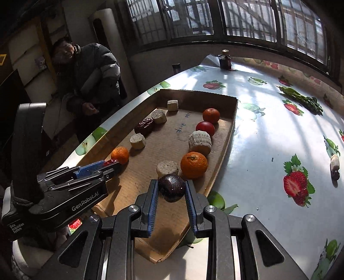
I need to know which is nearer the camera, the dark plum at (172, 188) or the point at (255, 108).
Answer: dark plum at (172, 188)
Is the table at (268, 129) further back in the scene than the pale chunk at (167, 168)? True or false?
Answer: True.
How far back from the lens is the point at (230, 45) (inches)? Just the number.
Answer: 33.1
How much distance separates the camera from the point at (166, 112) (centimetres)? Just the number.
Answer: 30.3
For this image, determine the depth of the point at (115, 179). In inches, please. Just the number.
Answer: 7.9
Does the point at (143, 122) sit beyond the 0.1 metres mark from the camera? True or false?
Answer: True.
